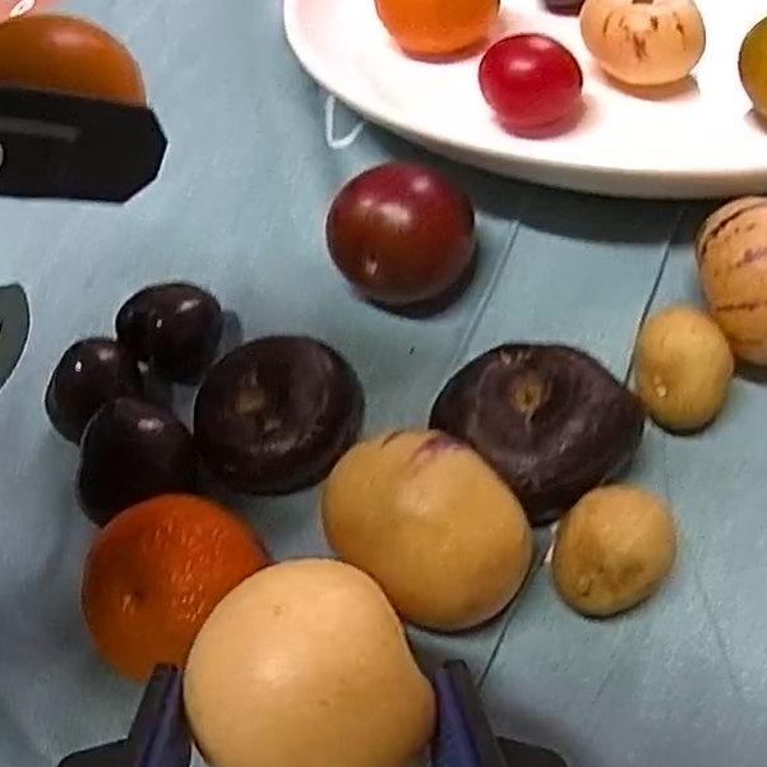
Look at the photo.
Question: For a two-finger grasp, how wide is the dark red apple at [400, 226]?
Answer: I'd say 1.6 inches.

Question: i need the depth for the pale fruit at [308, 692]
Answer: Around 4.0 inches.

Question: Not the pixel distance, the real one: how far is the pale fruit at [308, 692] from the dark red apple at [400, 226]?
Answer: I get 5.2 inches.

